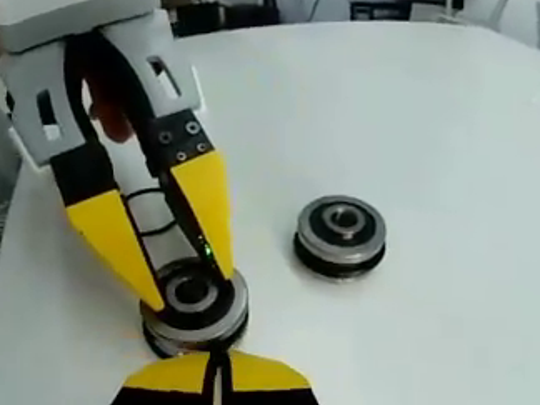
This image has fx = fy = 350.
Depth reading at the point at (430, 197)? 8.1 in
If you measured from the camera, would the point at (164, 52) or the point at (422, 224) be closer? the point at (164, 52)
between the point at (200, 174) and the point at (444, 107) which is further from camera the point at (444, 107)
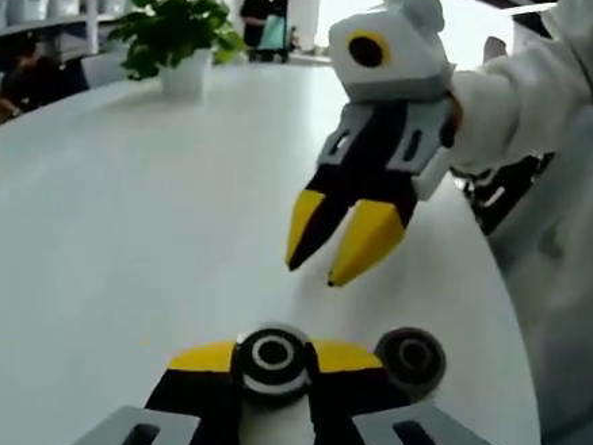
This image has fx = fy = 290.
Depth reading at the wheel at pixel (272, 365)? 4.6 in
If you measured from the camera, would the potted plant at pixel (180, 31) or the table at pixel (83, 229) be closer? the table
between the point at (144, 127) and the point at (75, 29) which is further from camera the point at (75, 29)
